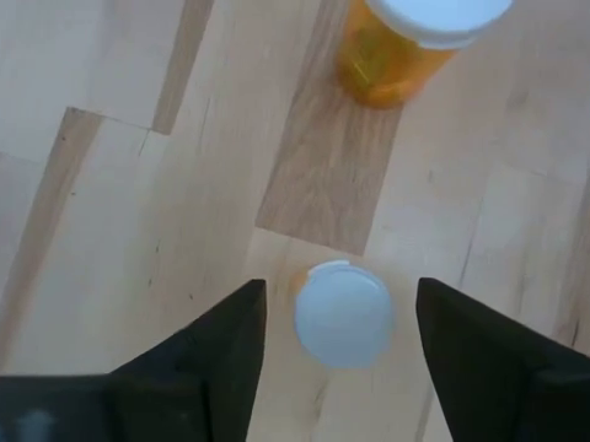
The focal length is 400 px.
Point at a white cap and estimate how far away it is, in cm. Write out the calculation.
Pixel: (344, 318)
Opposite edges: (323, 363), (365, 270)
Size in the image = √((365 − 323)² + (363 − 270)²) = 102 px
True size ≈ 2.5 cm
Distance from the camera = focal length × true size / size in the image = 400 × 2.5 / 102 = 9.8 cm
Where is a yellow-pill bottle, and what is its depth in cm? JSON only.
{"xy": [405, 34], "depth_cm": 10.9}
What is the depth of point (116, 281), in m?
0.160
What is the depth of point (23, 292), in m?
0.157
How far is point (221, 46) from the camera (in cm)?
16.8
